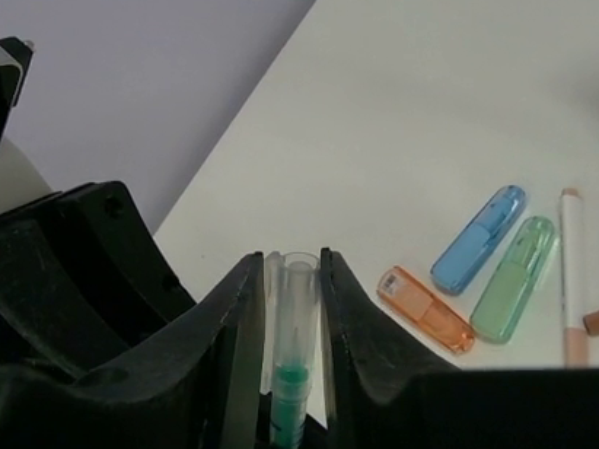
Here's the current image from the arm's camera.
### Please say if the green pen at pixel (506, 296) is on the left or right of the tool.
a: left
b: right
b

### Is the gap between the fingertips and the white pen at pixel (570, 201) smaller than 10 centimetres?
a: No
b: Yes
a

### Along the gripper's pointing direction, would the green pen at pixel (506, 296) lie beyond a 5 centimetres advance?
a: No
b: Yes
b

